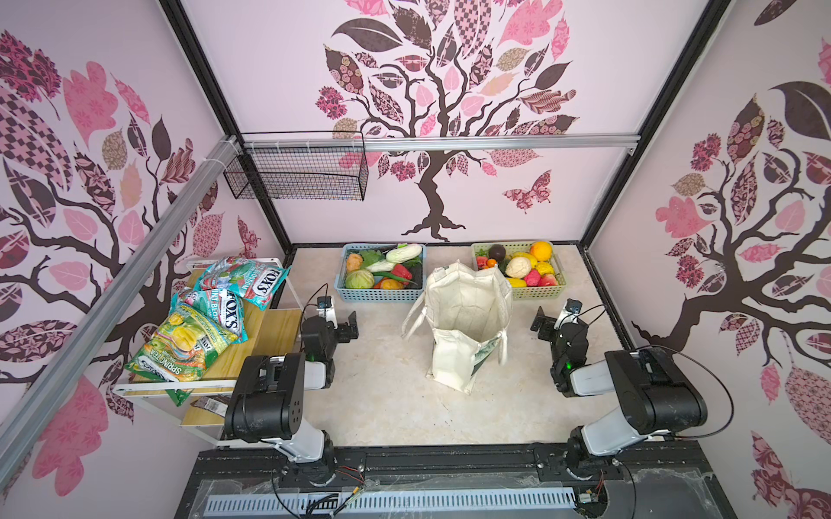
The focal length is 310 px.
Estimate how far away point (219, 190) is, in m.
0.856
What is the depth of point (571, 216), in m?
1.206
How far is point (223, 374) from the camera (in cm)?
56.5
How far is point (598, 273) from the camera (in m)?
1.208
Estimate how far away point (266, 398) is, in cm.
46.8
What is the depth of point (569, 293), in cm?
108.7
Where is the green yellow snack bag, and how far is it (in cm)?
(188, 338), 55.0 cm
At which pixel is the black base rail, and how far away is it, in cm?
(631, 481), 71.1 cm
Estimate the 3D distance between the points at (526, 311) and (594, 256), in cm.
44.3
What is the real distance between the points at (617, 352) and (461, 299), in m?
0.523
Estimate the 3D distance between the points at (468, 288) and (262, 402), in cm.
64.3
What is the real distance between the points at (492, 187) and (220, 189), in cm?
83.2
